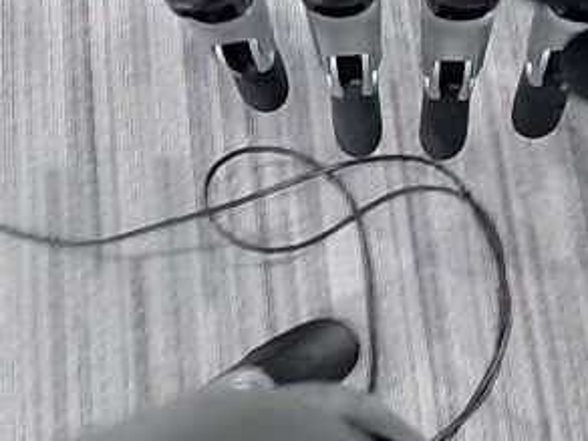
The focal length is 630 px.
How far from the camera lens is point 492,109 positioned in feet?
1.98

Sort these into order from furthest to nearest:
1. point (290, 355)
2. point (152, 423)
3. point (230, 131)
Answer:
point (230, 131) > point (290, 355) > point (152, 423)

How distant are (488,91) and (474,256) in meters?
0.17

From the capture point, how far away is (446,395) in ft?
1.80

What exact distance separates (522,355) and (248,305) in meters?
0.25

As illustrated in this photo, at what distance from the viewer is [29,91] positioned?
1.990 ft

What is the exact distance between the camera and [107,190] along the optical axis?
0.59m

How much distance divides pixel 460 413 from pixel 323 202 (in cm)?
22.9

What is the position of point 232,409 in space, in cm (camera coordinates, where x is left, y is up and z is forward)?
(1.5, -4.9, 16.6)

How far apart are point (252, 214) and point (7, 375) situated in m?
0.23

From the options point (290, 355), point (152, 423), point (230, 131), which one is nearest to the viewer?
point (152, 423)

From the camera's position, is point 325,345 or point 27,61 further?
point 27,61

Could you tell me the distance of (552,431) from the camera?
0.54 metres

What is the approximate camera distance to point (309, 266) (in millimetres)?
574

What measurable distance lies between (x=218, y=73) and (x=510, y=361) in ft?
1.25

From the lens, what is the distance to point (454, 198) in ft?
1.92

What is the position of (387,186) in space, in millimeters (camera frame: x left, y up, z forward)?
(-89, 32, 589)

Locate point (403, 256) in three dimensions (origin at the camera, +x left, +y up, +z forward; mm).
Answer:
(-102, -35, 575)

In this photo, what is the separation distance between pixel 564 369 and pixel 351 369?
0.20 metres

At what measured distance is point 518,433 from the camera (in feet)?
1.77

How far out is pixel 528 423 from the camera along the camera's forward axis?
1.772ft

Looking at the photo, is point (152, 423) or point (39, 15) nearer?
point (152, 423)

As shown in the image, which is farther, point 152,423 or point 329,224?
point 329,224
